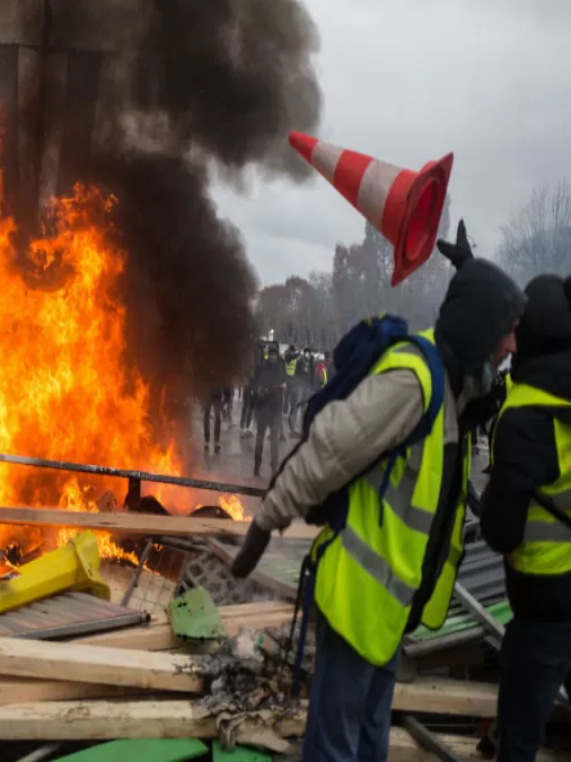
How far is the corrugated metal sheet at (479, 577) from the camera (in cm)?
477.0
